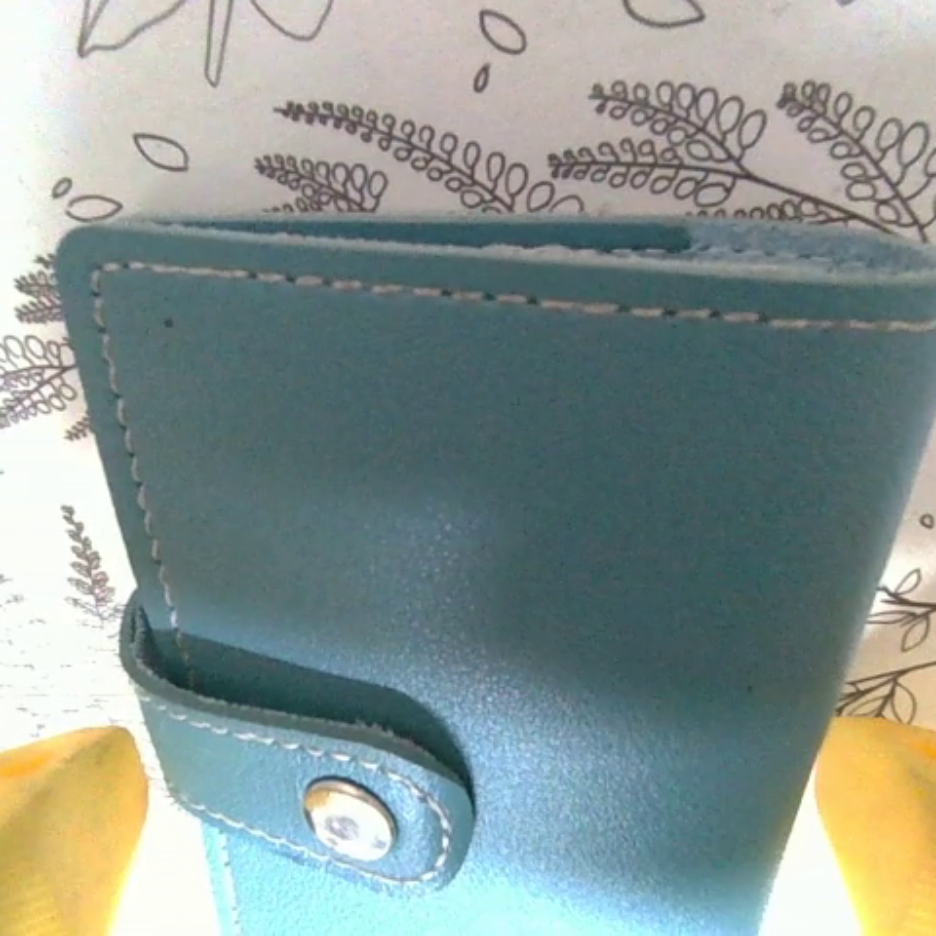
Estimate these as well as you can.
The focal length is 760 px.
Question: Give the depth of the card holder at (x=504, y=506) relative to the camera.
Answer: The card holder at (x=504, y=506) is at a depth of 61 millimetres.

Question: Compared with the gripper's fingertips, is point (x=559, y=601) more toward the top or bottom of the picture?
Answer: Point (x=559, y=601) is nearer the top of the picture than the gripper's fingertips.

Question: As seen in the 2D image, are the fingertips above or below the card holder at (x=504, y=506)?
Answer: The fingertips appear below the card holder at (x=504, y=506) in the 2D image.

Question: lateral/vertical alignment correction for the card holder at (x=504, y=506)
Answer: You point straight at the card holder at (x=504, y=506) after moving 1 millimetre right and 43 millimetres up.

